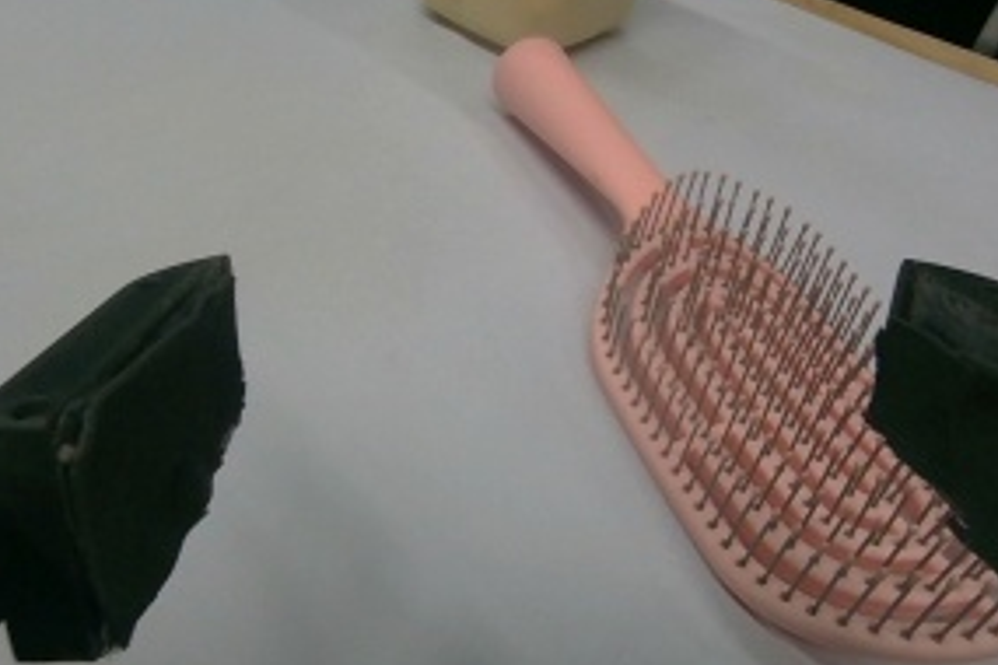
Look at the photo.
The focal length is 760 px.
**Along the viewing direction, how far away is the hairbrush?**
197 mm

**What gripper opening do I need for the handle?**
22 mm

